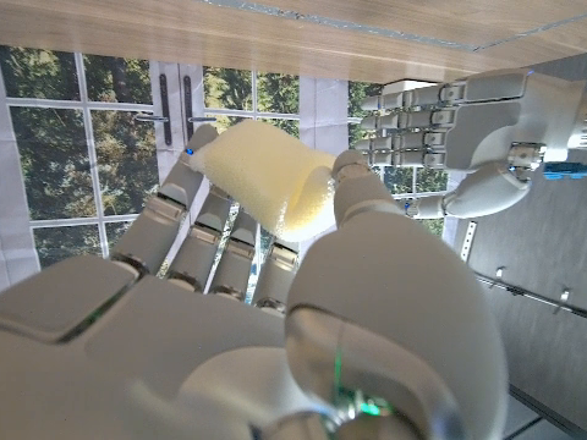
> From the camera's viewpoint, is the spot at pixel (526, 344) closer in than the spot at pixel (127, 97)? Yes or no?
no
> From the camera's viewpoint, is the spot at pixel (522, 325) closer in than the spot at pixel (491, 50)? Yes or no?
no
> From the camera's viewpoint, is the spot at pixel (376, 124) closer in than the spot at pixel (580, 307)? Yes or no?
yes
> what is distance of the spot at pixel (278, 103) to the camera
The spot at pixel (278, 103) sits about 65.8 cm away.
> how far is it the spot at pixel (127, 97) to the spot at pixel (580, 307)
Approximately 215.6 cm.
> What's the straight distance from the spot at pixel (522, 325) over to the spot at pixel (278, 103)?
196.2 cm
> Please give distance of the spot at pixel (526, 344) from the spot at pixel (376, 124).
I get 203.2 cm.
